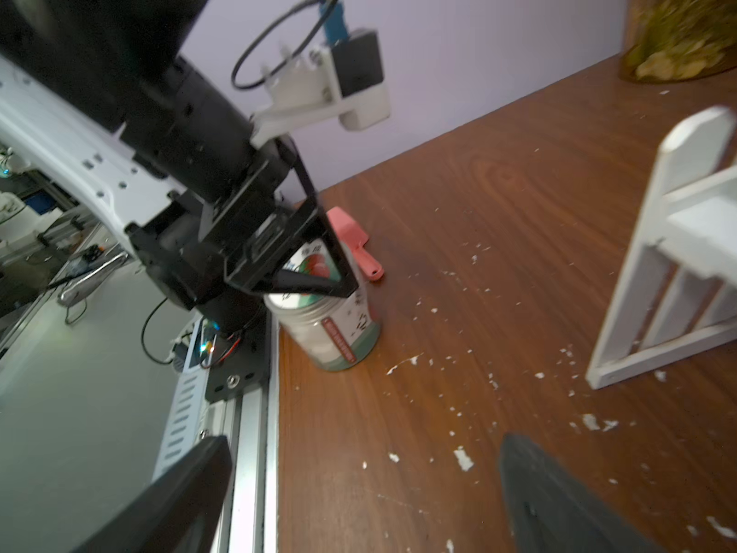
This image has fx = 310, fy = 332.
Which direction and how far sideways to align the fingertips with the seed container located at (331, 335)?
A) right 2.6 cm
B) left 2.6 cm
B)
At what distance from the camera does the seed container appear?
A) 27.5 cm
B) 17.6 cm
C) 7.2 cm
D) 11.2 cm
A)
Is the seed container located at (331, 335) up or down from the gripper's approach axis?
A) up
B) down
B)
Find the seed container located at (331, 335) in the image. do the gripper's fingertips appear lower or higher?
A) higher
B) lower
B)
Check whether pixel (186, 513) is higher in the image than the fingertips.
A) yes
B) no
B)
